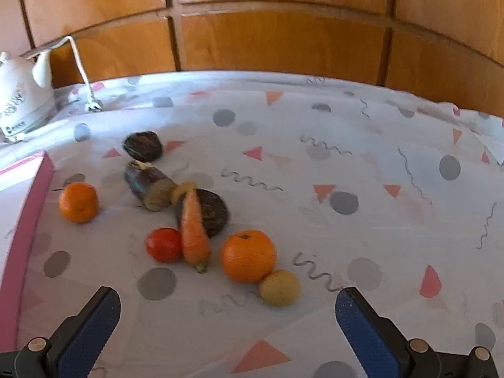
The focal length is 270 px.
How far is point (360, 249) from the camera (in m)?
0.200
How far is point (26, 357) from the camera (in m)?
0.053
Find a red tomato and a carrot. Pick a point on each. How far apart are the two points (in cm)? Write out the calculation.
Red tomato: at (164, 246), depth ≈ 19.1 cm
Carrot: at (195, 243), depth ≈ 18.8 cm
Offset in the image plane ≈ 2.4 cm
Depth offset = 19.1 − 18.8 = 0.3 cm
Total distance = √(offset in the image plane² + depth offset²) = √(2.4² + 0.3²) = 2.4 cm
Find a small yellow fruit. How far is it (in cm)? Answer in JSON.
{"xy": [279, 289], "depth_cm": 16.4}
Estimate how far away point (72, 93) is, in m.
0.468
